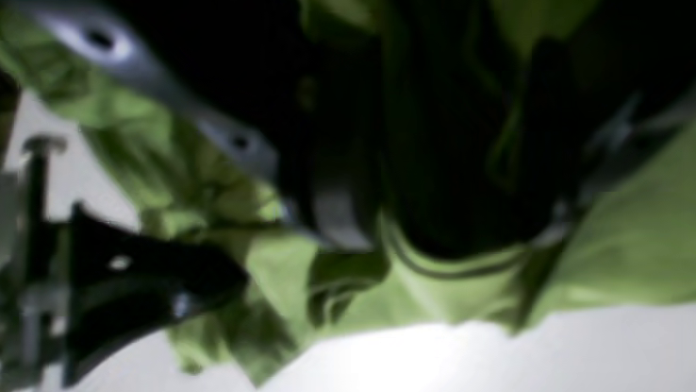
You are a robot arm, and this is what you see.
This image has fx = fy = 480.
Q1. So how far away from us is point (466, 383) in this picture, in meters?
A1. It's 0.226 m away.

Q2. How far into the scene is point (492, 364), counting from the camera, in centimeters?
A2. The camera is 21.1 cm from point (492, 364).

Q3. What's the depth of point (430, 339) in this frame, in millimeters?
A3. Maybe 232 mm.

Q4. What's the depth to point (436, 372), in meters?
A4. 0.237 m, roughly.

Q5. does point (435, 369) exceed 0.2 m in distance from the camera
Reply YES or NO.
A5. YES.

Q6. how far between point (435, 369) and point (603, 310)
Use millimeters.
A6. It comes to 96 mm.

